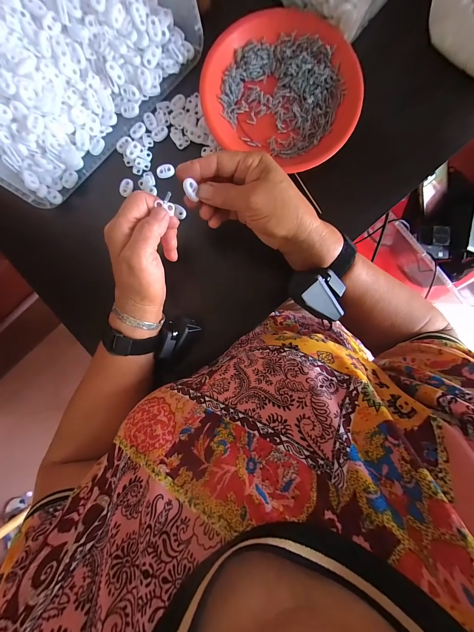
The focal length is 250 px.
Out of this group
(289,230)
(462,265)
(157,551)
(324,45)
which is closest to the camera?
(157,551)

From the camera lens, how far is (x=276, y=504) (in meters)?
0.150

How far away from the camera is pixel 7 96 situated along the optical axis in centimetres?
28.2

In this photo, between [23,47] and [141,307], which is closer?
[141,307]

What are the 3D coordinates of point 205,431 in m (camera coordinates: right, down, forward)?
(-0.025, 0.091, 0.198)

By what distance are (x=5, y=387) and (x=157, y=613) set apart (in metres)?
1.479

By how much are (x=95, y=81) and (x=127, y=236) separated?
240 millimetres

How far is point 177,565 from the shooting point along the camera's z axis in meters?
0.139

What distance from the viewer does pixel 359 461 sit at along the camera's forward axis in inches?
5.99

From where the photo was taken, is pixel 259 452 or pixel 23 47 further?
pixel 23 47

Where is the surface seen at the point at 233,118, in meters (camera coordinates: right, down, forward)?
(-0.004, -0.258, 0.327)

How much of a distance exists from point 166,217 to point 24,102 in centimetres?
23.4

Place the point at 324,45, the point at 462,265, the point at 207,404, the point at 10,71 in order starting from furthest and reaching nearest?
the point at 462,265
the point at 324,45
the point at 10,71
the point at 207,404

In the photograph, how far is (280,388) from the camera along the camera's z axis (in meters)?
0.208

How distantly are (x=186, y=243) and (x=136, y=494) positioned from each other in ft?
1.022

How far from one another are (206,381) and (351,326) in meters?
0.199

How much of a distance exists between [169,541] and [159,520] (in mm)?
13

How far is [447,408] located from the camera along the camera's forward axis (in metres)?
0.175

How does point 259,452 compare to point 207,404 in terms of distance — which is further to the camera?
point 207,404

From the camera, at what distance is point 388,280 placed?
27.6 centimetres

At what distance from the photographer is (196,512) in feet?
0.521

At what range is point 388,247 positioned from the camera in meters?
0.608

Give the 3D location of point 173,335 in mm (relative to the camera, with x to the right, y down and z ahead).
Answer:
(-73, 22, 285)
